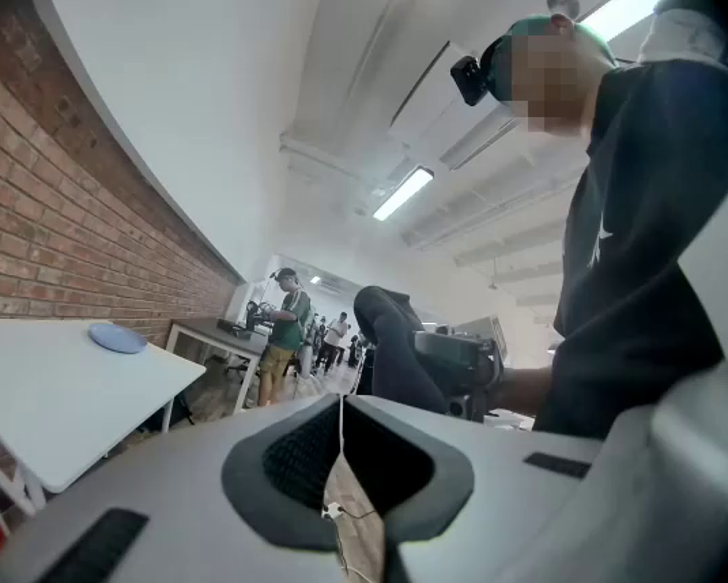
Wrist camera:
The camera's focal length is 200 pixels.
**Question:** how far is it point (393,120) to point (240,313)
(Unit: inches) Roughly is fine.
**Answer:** About 135 inches.

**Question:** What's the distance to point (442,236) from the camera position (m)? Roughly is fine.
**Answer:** 3.64 meters.

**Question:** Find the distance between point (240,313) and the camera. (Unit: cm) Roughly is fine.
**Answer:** Somewhere near 312 centimeters.

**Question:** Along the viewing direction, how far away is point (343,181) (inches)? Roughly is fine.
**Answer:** It's about 112 inches away.

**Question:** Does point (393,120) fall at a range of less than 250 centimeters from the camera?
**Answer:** yes

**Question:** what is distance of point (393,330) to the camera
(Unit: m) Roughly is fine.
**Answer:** Estimated at 0.18 meters.

